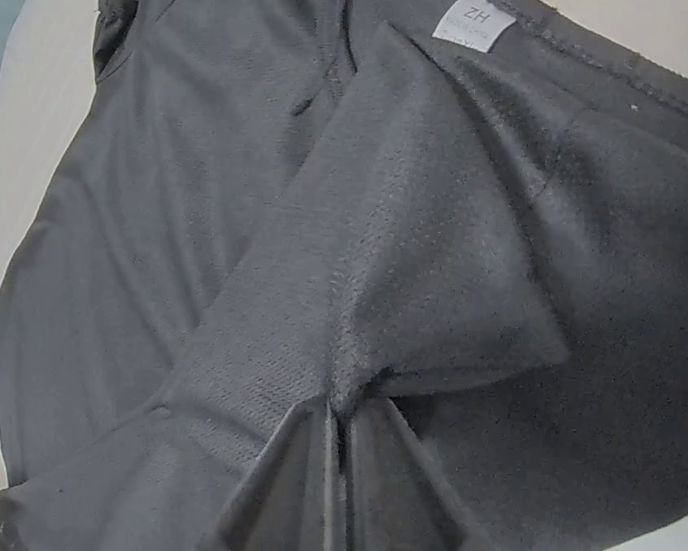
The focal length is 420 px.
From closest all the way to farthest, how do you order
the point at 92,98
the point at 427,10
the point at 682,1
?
the point at 682,1
the point at 427,10
the point at 92,98

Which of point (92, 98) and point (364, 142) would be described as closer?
point (364, 142)

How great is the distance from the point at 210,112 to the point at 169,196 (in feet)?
0.157

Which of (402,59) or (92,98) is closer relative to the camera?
(402,59)

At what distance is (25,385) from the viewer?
1.135 feet

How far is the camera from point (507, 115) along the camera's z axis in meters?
0.094

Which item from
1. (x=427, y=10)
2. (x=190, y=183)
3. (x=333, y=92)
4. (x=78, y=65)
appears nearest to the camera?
(x=427, y=10)

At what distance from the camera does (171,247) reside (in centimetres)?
19.7

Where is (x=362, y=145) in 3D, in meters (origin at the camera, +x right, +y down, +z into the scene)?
(0.005, -0.036, 0.115)

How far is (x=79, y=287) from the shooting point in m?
0.269

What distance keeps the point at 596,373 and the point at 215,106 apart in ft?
0.600

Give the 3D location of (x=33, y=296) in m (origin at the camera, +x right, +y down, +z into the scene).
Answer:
(-0.285, 0.032, 0.339)

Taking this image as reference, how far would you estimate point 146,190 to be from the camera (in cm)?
21.8

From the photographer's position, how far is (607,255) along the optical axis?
8.5 cm

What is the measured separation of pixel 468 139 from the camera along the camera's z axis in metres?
0.099

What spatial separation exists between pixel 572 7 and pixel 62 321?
35.7 centimetres

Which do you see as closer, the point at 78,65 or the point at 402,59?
the point at 402,59

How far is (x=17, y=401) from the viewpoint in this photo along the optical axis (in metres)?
0.364

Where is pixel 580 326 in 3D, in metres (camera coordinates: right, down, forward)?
(0.052, 0.013, 0.088)

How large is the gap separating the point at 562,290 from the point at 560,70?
58mm

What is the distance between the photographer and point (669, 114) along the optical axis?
8.1cm

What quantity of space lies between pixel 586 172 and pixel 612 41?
1.57 inches

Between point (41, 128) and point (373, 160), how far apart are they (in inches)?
20.47
